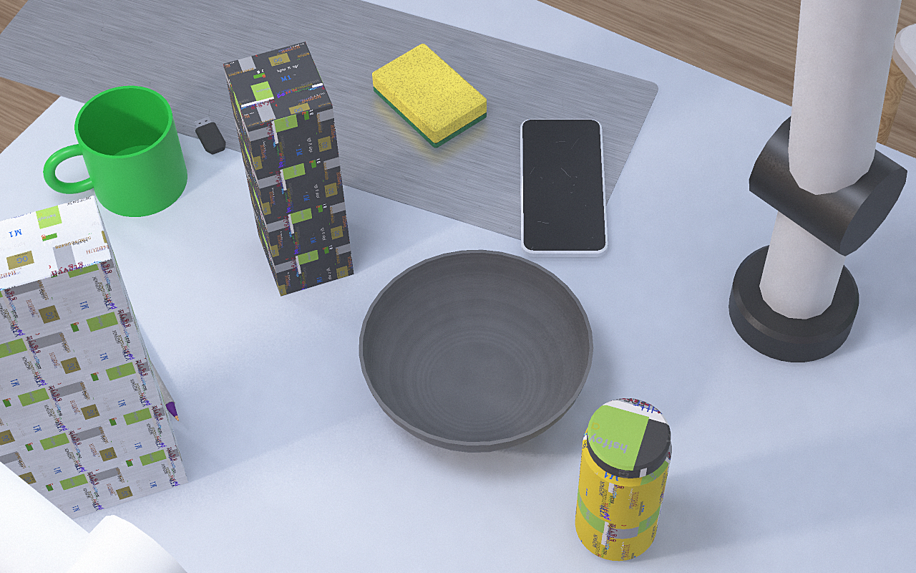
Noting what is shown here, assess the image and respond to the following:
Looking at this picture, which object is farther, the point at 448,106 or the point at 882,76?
the point at 448,106

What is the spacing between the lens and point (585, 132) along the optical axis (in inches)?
53.00

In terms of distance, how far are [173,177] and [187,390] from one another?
204 millimetres

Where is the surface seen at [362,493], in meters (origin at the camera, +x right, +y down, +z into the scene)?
(-0.073, 0.159, 1.148)

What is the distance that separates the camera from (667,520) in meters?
1.13

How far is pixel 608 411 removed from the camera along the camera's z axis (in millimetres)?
1023

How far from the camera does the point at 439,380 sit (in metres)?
1.20

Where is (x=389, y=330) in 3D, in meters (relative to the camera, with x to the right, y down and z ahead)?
(-0.055, 0.035, 1.200)

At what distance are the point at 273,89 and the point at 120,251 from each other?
26.4 centimetres

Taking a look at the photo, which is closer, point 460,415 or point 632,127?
point 460,415

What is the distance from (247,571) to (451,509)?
0.522ft

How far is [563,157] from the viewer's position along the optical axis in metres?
1.33

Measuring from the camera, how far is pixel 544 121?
4.446 feet

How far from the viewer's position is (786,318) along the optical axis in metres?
1.19

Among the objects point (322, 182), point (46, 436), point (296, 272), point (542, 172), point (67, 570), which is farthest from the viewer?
point (542, 172)

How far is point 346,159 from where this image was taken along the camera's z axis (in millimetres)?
1344

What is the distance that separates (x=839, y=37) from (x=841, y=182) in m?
0.16
